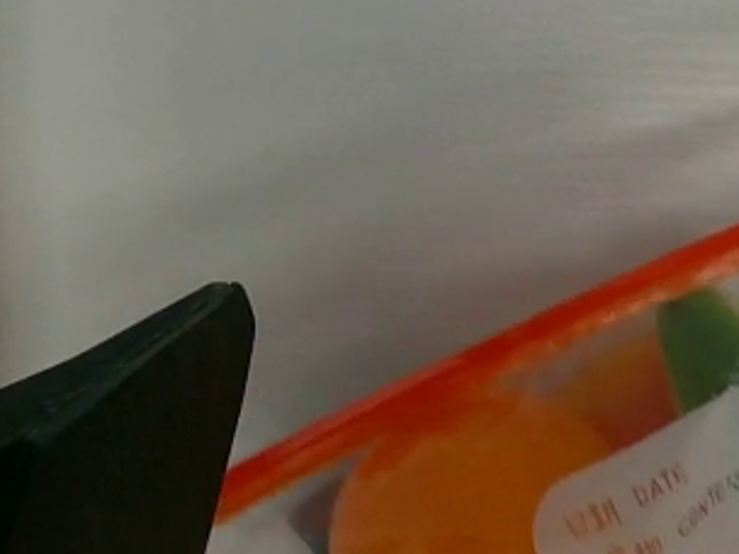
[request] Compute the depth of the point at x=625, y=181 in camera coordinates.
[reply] 0.291 m
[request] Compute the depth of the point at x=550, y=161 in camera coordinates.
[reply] 0.292 m
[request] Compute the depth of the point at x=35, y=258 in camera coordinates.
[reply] 0.320 m
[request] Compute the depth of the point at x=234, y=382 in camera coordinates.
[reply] 0.149 m
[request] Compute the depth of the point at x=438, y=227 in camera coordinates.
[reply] 0.302 m
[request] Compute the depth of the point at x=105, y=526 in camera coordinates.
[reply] 0.106 m
